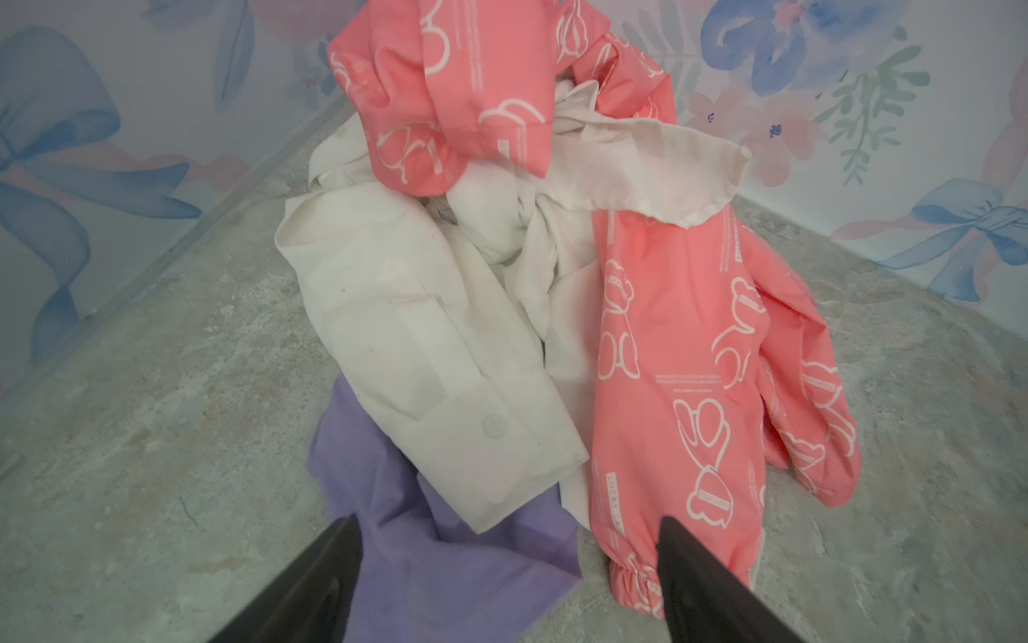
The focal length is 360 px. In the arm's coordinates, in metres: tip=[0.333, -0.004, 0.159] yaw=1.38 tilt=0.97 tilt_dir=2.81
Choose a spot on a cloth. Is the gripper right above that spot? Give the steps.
Cloth: pixel (447, 583)
Where the gripper would land: (465, 536)
Error right in the image ≈ -0.007 m
Error up in the image ≈ -0.019 m
Image right, in the arm's axes = (cos(yaw), sin(yaw)) = (cos(1.38), sin(1.38)) = (0.190, 0.982)
Image up, in the arm's axes = (-sin(yaw), cos(yaw)) = (-0.982, 0.190)
Move = error right * image right + error up * image up = -0.007 * (0.190, 0.982) + (-0.019) * (-0.982, 0.190) = (0.017, -0.010) m
Target = tip + move = (0.333, -0.004) + (0.017, -0.010) = (0.350, -0.014) m
Length of the move = sqrt(0.017^2 + (-0.010)^2) = 0.01972 m
Lined up (within 0.02 m)? 0.01972 < 0.02, so yes
